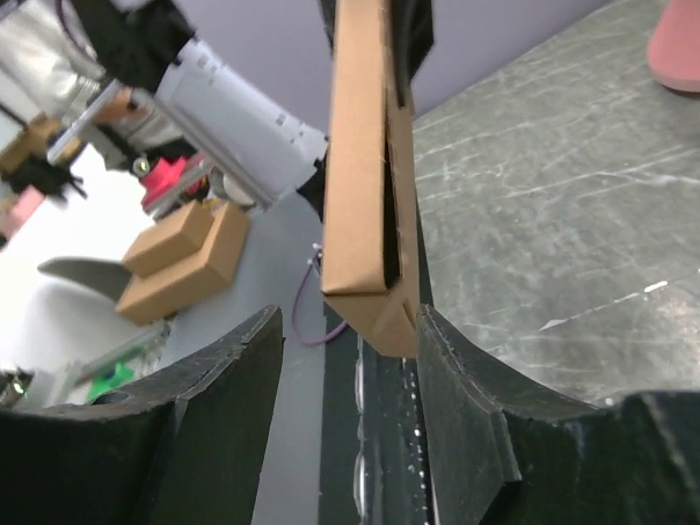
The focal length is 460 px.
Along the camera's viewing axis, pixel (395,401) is 468 mm out.
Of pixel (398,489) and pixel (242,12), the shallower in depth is pixel (398,489).
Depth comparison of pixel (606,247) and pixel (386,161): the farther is pixel (606,247).
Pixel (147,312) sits 885 mm from the camera.
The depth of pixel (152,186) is 1221 mm.
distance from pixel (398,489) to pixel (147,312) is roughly 652 mm
